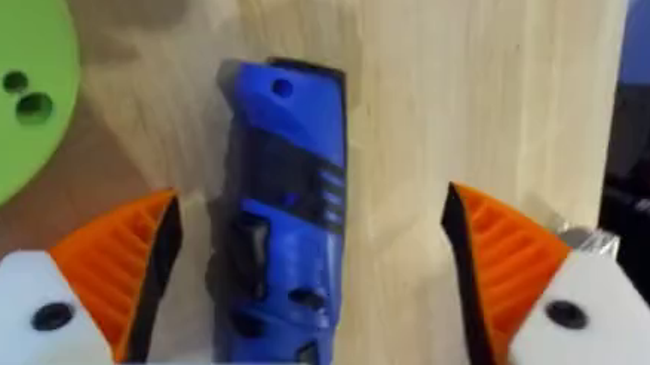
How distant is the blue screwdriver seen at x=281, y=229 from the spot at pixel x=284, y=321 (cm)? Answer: Just about 4.2 centimeters.
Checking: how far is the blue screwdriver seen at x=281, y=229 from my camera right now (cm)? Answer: Roughly 19.3 centimeters.
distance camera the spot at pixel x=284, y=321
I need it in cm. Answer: The spot at pixel x=284, y=321 sits about 21.3 centimeters away.
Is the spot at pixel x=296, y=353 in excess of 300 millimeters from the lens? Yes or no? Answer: No
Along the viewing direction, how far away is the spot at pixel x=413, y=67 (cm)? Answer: Approximately 26.3 centimeters.
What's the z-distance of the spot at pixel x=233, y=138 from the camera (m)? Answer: 0.210 meters.
